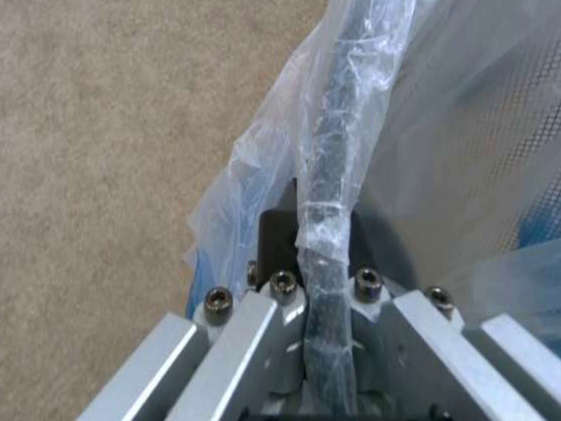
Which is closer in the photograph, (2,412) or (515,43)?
(515,43)

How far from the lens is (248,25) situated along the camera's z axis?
58.7 cm

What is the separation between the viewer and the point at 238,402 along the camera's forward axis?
0.070m

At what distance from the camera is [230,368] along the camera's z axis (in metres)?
0.072

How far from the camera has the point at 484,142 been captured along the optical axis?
21.4 cm

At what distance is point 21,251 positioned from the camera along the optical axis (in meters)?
0.415

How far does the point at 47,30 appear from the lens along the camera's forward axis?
0.532 m

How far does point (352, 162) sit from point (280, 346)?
4.8cm

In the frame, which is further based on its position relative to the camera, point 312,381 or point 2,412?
point 2,412

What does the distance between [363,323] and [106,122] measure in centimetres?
50.5

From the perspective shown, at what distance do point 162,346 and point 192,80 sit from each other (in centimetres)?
51.0

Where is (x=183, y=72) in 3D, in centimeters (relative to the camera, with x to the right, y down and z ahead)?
(-16.1, -17.2, 53.9)

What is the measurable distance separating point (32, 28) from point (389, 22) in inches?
25.41

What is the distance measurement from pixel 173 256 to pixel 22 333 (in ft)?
0.611

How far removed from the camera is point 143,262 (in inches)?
17.08

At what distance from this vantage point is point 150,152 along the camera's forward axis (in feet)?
1.598

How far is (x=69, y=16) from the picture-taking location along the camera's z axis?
546 millimetres

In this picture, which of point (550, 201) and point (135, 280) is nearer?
point (550, 201)

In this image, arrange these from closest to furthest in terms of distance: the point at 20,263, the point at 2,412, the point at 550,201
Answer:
the point at 550,201
the point at 2,412
the point at 20,263

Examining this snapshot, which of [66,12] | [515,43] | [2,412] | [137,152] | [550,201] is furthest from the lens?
[66,12]

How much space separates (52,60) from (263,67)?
13.54 inches

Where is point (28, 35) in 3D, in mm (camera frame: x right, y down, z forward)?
(-417, -217, 524)

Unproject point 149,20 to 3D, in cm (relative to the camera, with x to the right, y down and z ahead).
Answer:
(-23.0, -25.1, 56.3)
